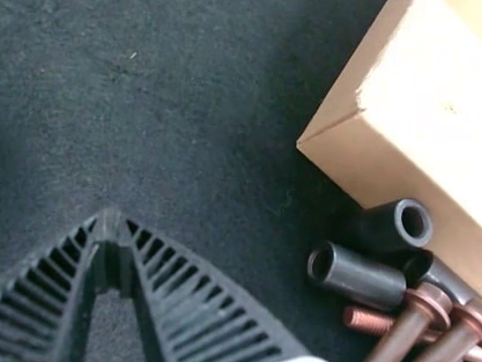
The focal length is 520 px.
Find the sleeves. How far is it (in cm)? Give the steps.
Pixel: (355, 274)
Edges: (309, 257), (402, 297)
Apparent span = sqrt((402 - 309)**2 + (297 - 257)**2) = 101 px
Actual span ~ 3.6 cm
Depth = focal length * actual span / apparent span = 520 * 3.6 / 101 = 18.5 cm
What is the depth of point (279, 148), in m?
0.210
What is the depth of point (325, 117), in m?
0.210
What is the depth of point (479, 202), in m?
0.245
